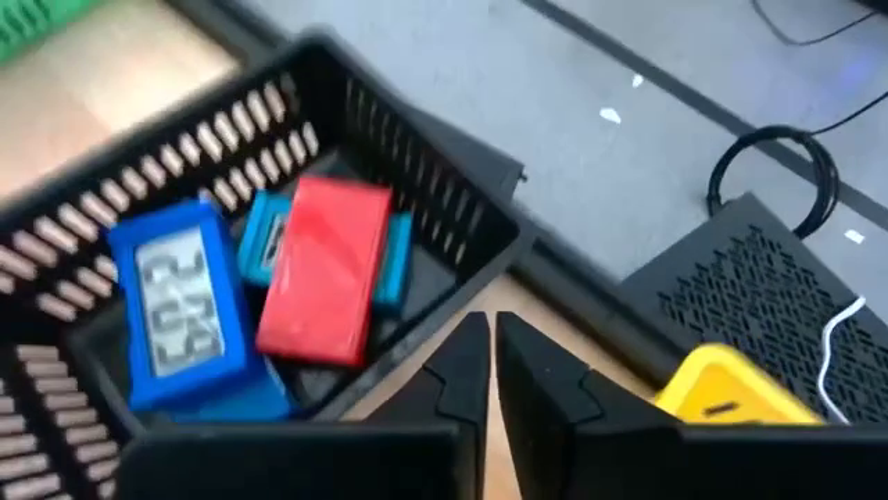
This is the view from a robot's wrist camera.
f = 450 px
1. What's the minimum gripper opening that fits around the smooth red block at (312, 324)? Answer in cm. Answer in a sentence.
The smooth red block at (312, 324) is roughly 3 cm across.
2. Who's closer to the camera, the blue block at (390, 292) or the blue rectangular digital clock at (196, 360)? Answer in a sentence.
Comparing the blue block at (390, 292) with the blue rectangular digital clock at (196, 360), the nearer to the camera is the blue rectangular digital clock.
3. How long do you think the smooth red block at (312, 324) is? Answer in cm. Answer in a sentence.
In the real world, the longest dimension of the smooth red block at (312, 324) is about 7 cm.
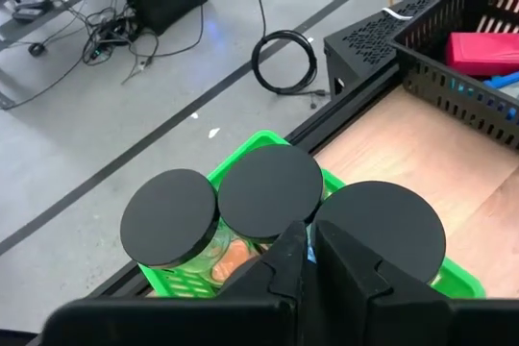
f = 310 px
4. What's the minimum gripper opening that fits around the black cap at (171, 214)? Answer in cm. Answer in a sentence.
The black cap at (171, 214) is roughly 5 cm across.
